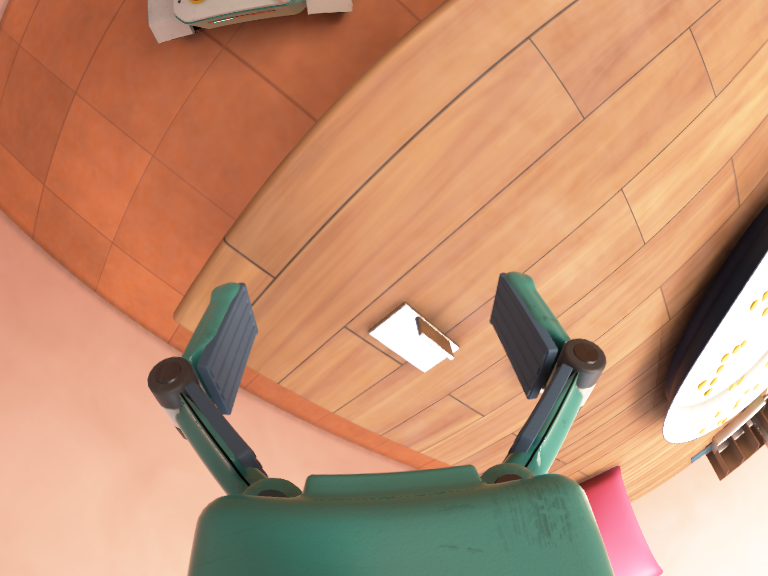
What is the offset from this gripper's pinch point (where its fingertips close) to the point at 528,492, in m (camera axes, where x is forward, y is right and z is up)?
(-0.087, 0.028, -0.029)

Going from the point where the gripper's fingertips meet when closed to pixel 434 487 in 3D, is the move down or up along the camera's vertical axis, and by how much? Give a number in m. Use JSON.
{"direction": "down", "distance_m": 0.030}

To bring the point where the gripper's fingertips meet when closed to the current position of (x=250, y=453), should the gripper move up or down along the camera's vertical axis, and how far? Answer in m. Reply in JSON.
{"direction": "down", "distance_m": 0.032}

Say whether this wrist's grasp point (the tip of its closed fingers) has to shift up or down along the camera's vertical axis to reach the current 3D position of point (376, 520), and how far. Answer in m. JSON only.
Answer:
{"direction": "down", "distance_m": 0.030}

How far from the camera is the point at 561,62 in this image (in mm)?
229

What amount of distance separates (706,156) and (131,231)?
146.9 cm

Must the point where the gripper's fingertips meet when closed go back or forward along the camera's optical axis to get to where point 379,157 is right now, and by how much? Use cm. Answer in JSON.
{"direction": "forward", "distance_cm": 13.8}

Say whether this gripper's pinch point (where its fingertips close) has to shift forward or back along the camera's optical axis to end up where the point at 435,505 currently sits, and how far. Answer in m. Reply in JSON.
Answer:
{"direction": "back", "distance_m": 0.087}

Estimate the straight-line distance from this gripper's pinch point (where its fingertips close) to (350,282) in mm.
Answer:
207

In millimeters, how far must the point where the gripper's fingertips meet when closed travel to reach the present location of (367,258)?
194

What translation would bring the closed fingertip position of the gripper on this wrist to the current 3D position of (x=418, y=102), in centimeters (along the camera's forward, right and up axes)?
(11.4, 3.1, 15.0)

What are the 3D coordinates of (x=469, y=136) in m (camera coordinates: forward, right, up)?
(0.267, 0.070, 0.125)

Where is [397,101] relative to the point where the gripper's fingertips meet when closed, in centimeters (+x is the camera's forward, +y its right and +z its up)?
(11.3, 1.4, 15.0)

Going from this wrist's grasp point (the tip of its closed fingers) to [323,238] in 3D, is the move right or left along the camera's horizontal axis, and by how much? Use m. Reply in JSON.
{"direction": "left", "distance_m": 0.050}

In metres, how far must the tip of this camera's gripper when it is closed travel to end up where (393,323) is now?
0.232

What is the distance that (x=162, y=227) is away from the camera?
40.25 inches

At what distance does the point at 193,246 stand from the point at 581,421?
119.7cm

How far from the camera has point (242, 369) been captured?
0.117 meters

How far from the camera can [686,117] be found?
24.8 cm

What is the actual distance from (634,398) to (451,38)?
0.653 meters
